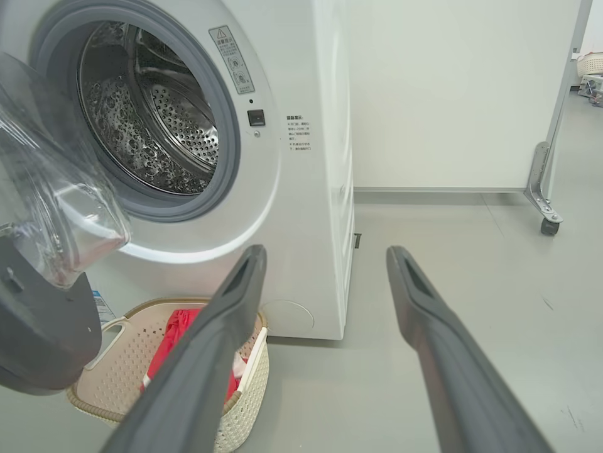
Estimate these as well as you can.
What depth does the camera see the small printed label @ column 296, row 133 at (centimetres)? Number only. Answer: 41.6
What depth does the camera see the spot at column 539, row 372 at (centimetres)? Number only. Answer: 51.9
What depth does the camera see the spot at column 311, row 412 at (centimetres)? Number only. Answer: 51.8
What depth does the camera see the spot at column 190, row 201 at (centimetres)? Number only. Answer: 53.9
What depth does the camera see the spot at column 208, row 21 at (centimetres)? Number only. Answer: 38.9
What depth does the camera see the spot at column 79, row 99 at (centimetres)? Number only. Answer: 53.1
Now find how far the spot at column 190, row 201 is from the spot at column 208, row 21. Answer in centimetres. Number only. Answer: 26.5
